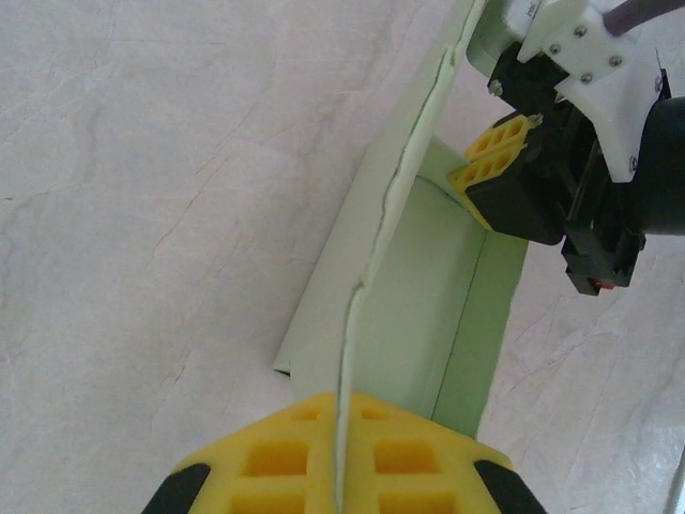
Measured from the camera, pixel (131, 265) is twenty centimetres away.
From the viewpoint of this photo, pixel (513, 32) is thirteen centimetres away.
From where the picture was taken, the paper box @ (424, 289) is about twenty-four centimetres away.
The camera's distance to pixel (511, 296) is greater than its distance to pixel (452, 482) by eighteen centimetres.
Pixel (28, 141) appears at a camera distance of nineteen centimetres.
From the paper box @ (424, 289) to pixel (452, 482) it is nineteen centimetres.
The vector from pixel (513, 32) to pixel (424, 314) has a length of fifteen centimetres.
